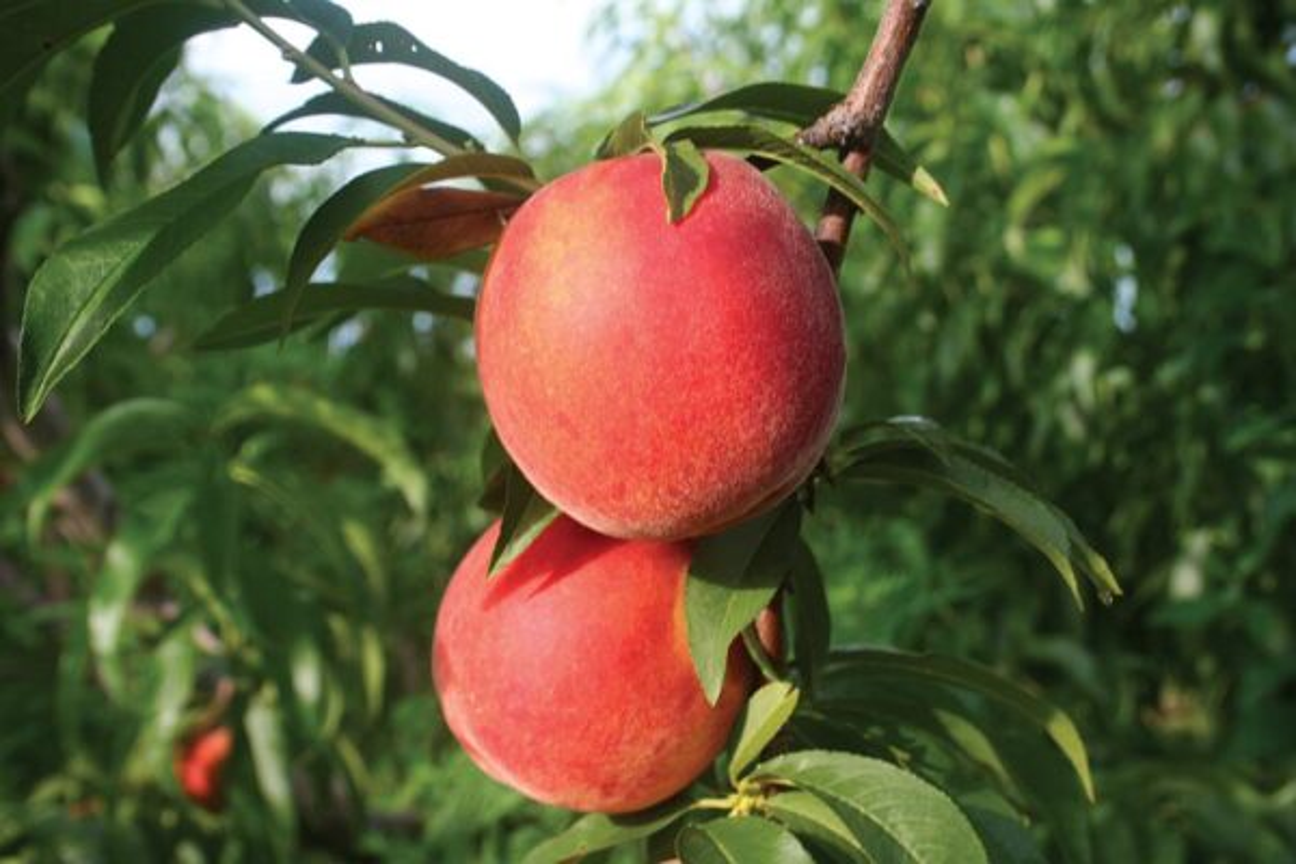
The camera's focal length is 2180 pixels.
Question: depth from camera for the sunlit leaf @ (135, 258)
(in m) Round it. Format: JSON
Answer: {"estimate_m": 0.46}

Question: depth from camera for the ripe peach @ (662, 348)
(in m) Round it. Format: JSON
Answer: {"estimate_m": 0.45}

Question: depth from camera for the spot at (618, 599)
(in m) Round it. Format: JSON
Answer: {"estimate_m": 0.50}

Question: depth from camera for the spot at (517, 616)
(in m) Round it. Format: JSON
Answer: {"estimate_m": 0.51}

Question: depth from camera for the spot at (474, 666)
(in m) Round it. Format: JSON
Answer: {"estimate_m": 0.52}

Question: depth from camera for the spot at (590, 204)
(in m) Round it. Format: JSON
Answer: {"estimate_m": 0.46}

